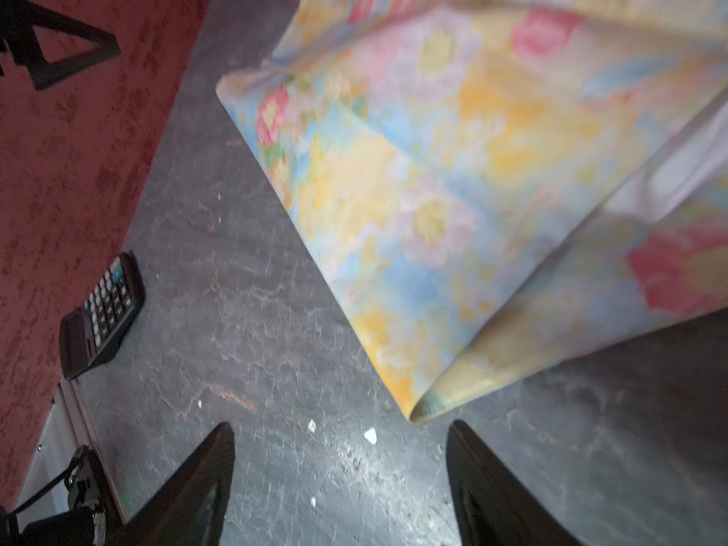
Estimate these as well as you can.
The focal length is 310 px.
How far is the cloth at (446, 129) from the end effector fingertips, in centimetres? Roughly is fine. The straight-line distance between the gripper tips and the cloth at (446, 129) is 16 cm.
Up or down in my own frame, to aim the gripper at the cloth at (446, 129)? In the gripper frame, pointing straight at the cloth at (446, 129) requires the gripper to move up.
